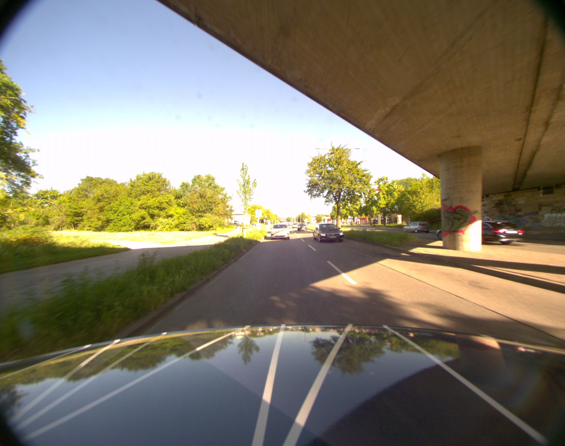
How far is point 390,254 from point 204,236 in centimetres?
1841

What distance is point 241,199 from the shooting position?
17010 mm

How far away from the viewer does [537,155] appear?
918 centimetres

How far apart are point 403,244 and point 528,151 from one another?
22.1 feet

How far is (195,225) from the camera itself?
33058 mm

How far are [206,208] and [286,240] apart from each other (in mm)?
20807

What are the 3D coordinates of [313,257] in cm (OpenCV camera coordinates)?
(141, 153, 926)

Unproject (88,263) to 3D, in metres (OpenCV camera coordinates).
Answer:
(-7.68, 1.51, 7.80)

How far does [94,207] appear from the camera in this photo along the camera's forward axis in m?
35.1

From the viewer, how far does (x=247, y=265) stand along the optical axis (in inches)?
323

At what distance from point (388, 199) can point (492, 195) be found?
31.7 meters

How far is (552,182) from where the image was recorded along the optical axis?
16.2m

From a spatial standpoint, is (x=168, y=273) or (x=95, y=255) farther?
(x=95, y=255)

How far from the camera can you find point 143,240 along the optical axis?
16.2 meters

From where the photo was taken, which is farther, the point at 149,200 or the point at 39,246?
the point at 149,200

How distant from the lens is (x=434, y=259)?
745 cm

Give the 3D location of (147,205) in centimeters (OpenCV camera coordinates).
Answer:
(-2241, -332, 3278)

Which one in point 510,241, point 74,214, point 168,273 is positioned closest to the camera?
point 168,273

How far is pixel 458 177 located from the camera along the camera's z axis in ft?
27.1

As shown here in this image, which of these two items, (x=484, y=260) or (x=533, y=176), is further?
(x=533, y=176)

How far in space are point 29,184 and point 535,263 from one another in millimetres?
21831

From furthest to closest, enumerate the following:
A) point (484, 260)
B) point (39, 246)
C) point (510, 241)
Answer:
point (510, 241), point (39, 246), point (484, 260)

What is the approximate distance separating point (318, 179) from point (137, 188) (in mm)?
34232
